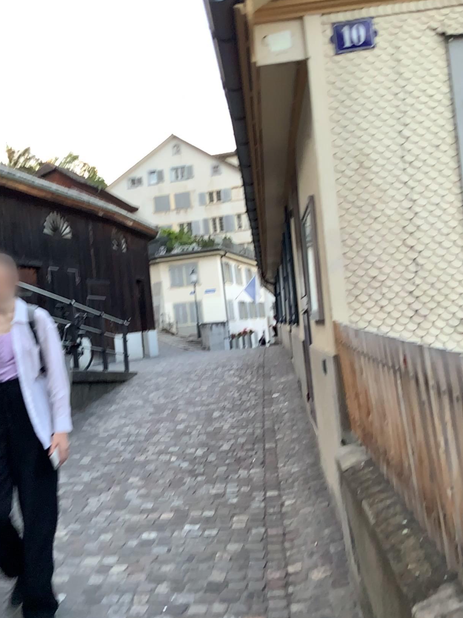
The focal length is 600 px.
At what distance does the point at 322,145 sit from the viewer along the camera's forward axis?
9.99 ft

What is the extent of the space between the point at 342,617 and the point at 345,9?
9.47 ft

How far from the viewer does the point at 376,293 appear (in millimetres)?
3014

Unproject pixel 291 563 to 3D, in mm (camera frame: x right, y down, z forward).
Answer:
(316, 1339, 3194)

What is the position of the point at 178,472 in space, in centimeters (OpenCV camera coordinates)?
(-44, 135, 502)

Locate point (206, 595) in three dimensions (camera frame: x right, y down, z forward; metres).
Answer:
(-0.12, 1.40, 2.99)

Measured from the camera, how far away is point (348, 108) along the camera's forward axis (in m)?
3.04

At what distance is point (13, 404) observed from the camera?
275 centimetres

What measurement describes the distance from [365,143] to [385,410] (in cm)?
160

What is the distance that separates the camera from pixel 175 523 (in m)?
3.93

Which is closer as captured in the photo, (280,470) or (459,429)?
(459,429)

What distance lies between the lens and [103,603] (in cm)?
300

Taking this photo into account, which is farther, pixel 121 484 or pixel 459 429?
pixel 121 484

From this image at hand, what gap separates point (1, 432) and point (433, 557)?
6.41ft

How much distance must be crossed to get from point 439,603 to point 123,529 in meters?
2.86

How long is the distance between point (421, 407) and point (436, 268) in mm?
1662

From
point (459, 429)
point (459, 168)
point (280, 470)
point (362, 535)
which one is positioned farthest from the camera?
point (280, 470)

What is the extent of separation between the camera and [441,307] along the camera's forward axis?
296 centimetres

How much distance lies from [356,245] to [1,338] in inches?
70.1

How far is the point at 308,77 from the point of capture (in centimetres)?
313

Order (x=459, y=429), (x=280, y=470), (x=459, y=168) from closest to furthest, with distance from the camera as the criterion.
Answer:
(x=459, y=429) → (x=459, y=168) → (x=280, y=470)

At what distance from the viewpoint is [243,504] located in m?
4.15
